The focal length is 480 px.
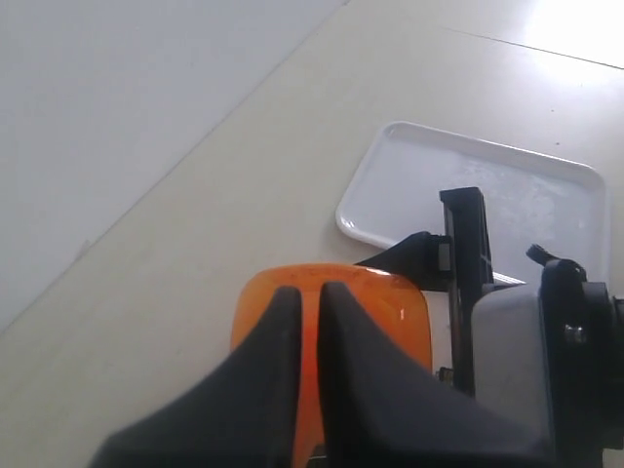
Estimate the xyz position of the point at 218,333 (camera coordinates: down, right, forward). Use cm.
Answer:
(10.4, -7.8, 41.1)

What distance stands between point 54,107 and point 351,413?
39.4 centimetres

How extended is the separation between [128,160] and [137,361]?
0.19 metres

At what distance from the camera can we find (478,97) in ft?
1.99

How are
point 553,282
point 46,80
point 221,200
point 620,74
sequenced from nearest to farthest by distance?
point 553,282 < point 46,80 < point 221,200 < point 620,74

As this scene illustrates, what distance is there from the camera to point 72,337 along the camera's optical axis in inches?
16.46

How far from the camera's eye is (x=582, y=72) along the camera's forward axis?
0.63m

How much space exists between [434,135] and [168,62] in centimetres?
30.0

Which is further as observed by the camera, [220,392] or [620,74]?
[620,74]

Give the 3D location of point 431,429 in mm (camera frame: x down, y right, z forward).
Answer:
(24, 14, 54)

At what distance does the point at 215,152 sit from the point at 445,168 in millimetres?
262

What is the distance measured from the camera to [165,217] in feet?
1.65

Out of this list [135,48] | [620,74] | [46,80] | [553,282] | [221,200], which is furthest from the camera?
[620,74]

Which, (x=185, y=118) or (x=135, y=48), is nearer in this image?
(x=135, y=48)

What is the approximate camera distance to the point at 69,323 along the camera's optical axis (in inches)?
16.84

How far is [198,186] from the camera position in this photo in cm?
53.0

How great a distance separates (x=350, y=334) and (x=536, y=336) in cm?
9.3

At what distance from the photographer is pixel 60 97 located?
0.38 meters

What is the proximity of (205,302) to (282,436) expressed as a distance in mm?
381

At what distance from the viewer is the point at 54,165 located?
0.40m

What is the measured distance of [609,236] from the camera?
1.490ft

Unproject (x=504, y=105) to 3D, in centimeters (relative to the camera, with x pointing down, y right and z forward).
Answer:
(-13.1, 23.8, 59.1)

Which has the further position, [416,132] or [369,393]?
[416,132]
